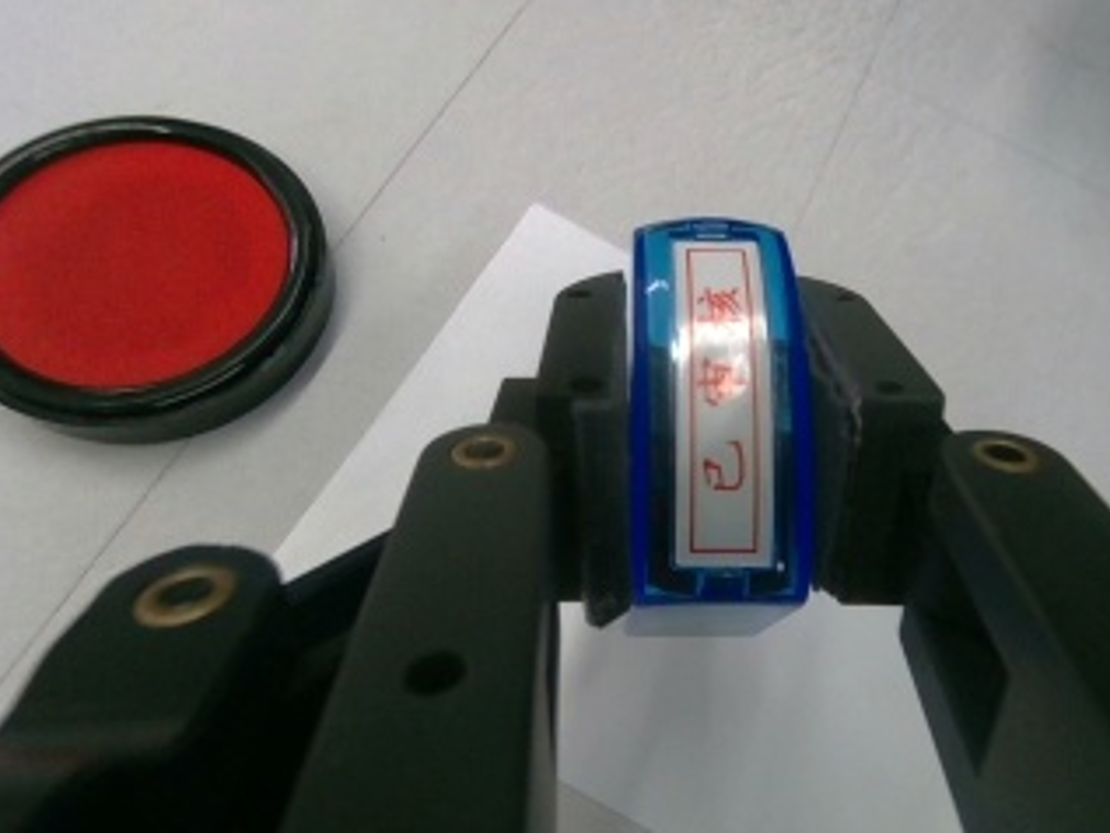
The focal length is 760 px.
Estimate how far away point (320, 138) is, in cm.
17.7
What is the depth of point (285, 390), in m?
0.15
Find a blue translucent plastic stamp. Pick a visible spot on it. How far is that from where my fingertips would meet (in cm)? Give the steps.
Where the fingertips would meet: pixel (684, 380), depth ≈ 10.8 cm
Blue translucent plastic stamp: pixel (719, 397), depth ≈ 8.6 cm
Ahead = object depth - fingertip depth = 8.6 - 10.8 = -2.2 cm
Right of the fingertips ≈ 0.3 cm
Down from the fingertips ≈ 0.3 cm
Straight-line distance = √(ahead² + right² + down²) = √((-2.2)² + 0.3² + 0.3²) = 2.2 cm
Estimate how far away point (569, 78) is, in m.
0.20
